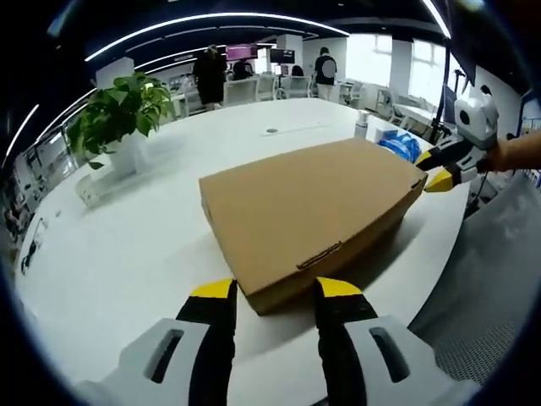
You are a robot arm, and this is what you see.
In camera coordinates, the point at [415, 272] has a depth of 186 millimetres.
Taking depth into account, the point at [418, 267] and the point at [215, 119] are 886 millimetres apart.
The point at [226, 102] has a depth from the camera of 1911 millimetres.
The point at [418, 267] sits 191 millimetres from the camera.
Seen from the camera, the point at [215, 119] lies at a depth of 745 millimetres.
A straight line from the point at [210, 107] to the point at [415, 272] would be 2915 millimetres long.
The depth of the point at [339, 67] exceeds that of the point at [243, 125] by 3766 millimetres.
